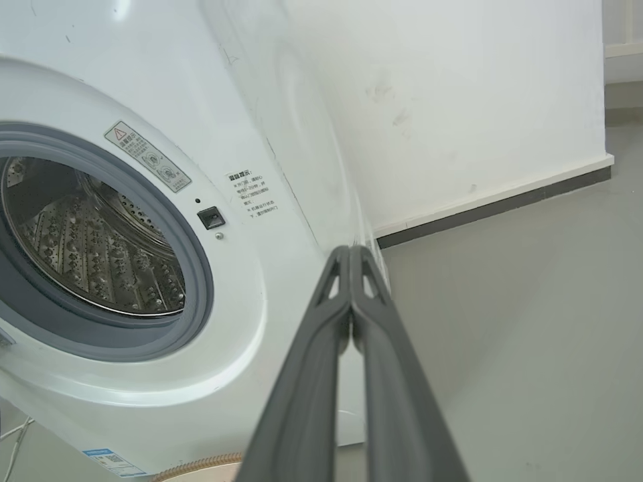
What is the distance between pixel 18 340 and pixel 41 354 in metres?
0.036

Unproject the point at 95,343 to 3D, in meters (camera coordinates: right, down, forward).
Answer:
(-0.327, 0.149, 0.499)

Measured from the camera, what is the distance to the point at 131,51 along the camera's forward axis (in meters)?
0.265

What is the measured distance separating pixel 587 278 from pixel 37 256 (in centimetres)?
99.5

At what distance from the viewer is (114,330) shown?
535mm

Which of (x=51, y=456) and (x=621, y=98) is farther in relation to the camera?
(x=621, y=98)

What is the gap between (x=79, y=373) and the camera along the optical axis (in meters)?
0.528

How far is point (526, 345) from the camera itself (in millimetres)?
591

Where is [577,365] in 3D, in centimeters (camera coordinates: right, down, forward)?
(43.1, 21.1, 52.1)

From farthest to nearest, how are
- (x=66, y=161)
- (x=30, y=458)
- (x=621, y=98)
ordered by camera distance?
(x=621, y=98) → (x=30, y=458) → (x=66, y=161)

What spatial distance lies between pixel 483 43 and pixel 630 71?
0.936 m

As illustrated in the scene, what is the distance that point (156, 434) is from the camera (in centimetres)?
57.2

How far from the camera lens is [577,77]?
2.443 ft

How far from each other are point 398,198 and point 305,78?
0.473 meters

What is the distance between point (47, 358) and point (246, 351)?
1.030ft

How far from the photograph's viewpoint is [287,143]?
0.355 metres

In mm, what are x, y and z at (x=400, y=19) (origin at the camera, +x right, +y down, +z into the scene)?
(181, -506, 731)

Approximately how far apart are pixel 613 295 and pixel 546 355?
0.629ft

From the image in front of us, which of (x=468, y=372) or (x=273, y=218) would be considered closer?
(x=273, y=218)

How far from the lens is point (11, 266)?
1.586 feet

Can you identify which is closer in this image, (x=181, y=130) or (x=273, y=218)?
(x=181, y=130)

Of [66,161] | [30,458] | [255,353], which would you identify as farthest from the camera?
[30,458]

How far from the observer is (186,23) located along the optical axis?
25.1cm
